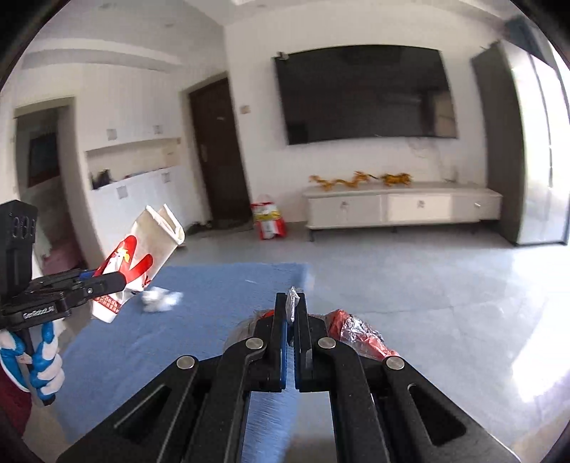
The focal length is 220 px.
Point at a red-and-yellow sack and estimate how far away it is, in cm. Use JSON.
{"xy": [268, 219], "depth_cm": 195.3}
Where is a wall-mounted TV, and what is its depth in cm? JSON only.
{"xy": [363, 93], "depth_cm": 142.9}
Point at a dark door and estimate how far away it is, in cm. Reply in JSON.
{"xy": [217, 153], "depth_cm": 270.1}
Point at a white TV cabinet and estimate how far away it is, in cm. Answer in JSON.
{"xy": [403, 208], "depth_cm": 154.6}
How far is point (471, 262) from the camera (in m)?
1.11
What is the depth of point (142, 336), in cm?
36.5
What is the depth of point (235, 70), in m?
1.62
